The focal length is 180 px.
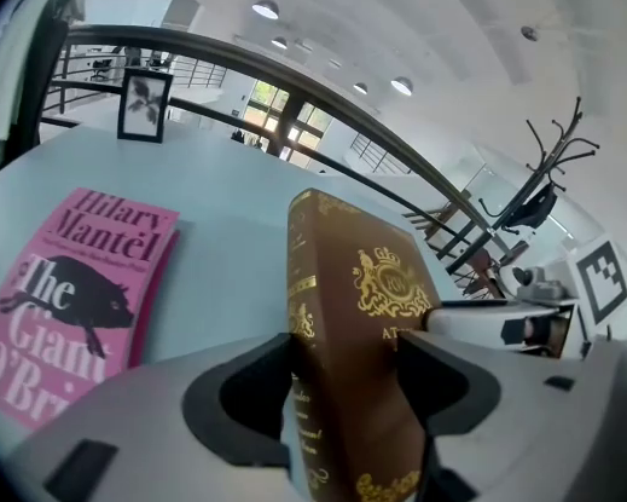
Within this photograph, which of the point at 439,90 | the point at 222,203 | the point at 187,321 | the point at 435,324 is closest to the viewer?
the point at 435,324

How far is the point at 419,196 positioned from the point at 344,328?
298.5 centimetres

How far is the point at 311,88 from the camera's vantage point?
1.562 ft

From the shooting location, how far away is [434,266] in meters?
0.542

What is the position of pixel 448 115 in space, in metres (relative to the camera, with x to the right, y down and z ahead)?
(2.797, -2.940, 2.648)

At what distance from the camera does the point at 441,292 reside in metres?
0.440

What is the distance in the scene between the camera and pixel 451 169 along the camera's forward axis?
310.8 cm

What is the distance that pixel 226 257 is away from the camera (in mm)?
236

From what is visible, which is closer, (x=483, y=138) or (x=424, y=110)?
(x=483, y=138)

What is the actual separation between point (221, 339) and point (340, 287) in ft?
0.440

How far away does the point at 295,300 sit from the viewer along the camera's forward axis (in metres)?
0.118

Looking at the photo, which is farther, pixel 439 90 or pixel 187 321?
pixel 439 90

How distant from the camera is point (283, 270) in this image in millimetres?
264

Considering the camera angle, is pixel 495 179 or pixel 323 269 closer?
pixel 323 269

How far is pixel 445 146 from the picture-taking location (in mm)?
2806

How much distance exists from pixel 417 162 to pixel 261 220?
74.6 centimetres

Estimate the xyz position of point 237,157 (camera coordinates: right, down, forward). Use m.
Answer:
(-0.204, -0.237, 0.434)

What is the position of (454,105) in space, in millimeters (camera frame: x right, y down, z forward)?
(2883, -3121, 2475)

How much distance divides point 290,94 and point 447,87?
4.894 metres

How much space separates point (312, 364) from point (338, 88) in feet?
21.799

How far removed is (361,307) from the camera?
11.6 centimetres

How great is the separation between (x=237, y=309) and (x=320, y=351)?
5.07 inches

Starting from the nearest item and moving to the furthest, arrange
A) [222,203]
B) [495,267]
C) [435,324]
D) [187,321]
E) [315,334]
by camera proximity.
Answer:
1. [315,334]
2. [435,324]
3. [187,321]
4. [222,203]
5. [495,267]
